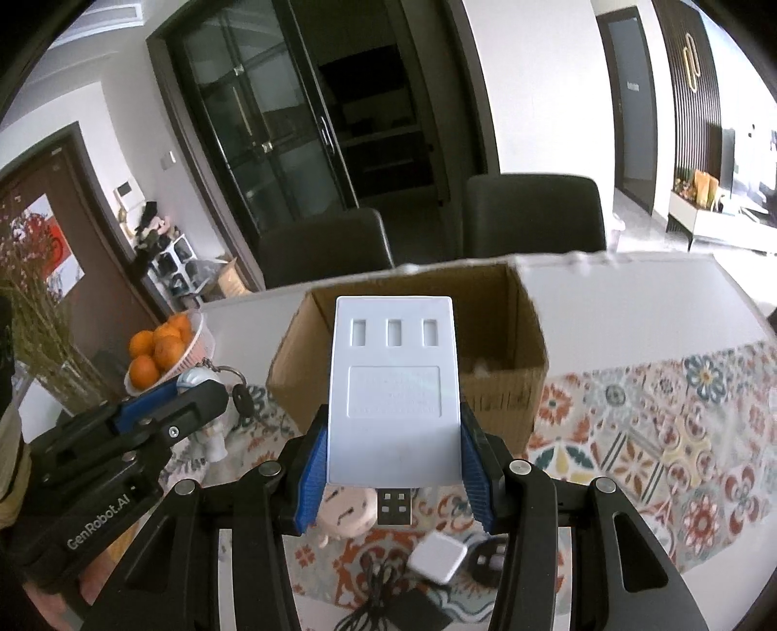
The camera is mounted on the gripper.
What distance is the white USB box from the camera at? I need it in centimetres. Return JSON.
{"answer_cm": 10.1}
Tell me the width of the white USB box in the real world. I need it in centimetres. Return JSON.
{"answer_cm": 4.6}
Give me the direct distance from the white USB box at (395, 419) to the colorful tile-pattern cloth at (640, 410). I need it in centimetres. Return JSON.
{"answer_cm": 35.2}
